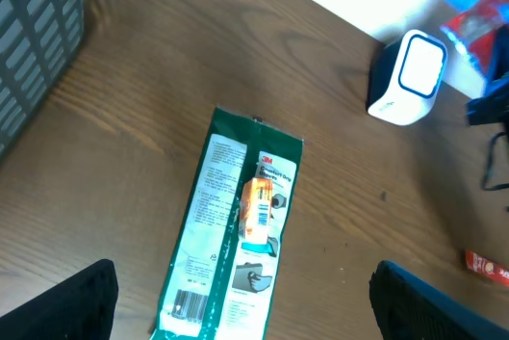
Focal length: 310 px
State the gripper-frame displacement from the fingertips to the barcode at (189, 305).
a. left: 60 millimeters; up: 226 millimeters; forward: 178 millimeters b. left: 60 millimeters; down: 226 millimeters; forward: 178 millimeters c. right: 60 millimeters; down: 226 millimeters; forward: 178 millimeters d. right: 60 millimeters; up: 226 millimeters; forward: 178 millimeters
b
